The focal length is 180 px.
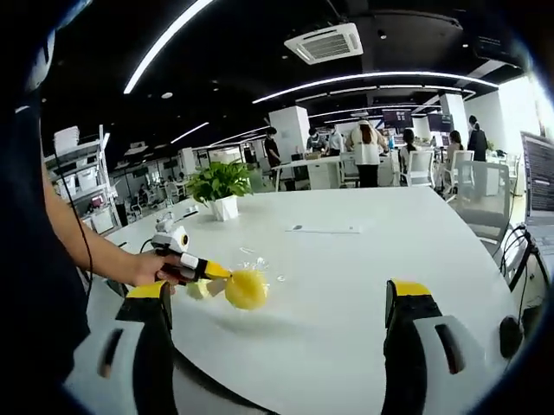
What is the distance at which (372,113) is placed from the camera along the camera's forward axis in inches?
200.38

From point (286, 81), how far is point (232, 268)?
402.5cm

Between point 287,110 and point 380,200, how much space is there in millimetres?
5122

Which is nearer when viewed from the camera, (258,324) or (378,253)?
(258,324)

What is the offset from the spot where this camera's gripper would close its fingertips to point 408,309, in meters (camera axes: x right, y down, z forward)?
(0.049, -0.006, -0.070)

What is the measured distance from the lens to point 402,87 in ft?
11.43

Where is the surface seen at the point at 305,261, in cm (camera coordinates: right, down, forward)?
(7.6, 16.0, 49.3)

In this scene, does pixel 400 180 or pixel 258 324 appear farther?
pixel 400 180

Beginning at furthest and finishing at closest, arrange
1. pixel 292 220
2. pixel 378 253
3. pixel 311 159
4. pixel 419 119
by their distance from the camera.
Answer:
pixel 419 119, pixel 311 159, pixel 292 220, pixel 378 253

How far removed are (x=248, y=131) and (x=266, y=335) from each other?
5.91m

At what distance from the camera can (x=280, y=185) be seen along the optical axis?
15.312 feet

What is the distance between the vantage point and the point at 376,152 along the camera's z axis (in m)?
2.31

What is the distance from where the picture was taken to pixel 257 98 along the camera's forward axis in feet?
12.88

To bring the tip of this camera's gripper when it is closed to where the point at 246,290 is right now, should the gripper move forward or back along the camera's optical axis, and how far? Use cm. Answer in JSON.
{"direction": "forward", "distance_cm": 16.6}

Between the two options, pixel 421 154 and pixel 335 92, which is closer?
pixel 421 154

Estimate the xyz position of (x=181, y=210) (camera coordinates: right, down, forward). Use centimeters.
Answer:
(-85.4, 5.2, 145.3)

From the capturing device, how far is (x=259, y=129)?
5.50 metres

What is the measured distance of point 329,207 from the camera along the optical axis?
2.870 feet

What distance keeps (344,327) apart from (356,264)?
0.655 ft

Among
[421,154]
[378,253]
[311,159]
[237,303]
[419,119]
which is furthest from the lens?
[419,119]

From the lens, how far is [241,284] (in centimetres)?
29.8

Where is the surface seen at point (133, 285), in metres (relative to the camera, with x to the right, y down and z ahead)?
(-0.271, 0.153, 0.237)

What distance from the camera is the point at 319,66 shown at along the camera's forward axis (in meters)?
2.73

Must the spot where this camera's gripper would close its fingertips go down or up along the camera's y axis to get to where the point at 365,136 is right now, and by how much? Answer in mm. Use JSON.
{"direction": "up", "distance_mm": 1046}

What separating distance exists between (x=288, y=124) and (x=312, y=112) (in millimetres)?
1216

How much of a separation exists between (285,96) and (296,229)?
4.78 m

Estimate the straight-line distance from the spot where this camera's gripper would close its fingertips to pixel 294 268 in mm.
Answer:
364
